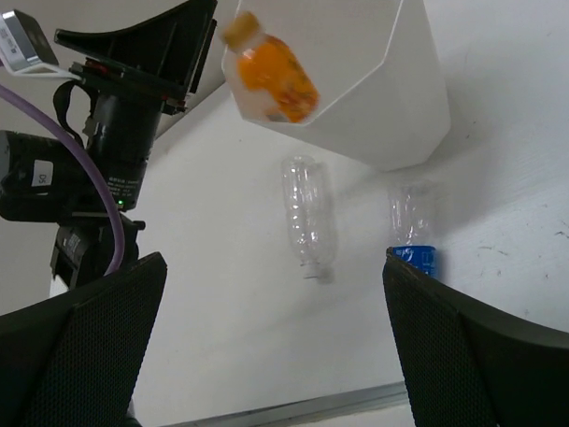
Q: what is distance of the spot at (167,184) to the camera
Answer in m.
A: 0.936
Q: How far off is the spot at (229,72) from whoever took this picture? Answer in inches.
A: 16.7
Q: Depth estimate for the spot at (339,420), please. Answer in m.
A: 0.573
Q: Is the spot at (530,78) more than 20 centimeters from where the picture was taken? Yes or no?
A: Yes.
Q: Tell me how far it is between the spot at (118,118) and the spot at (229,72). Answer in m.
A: 0.150
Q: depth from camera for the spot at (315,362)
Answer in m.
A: 0.617
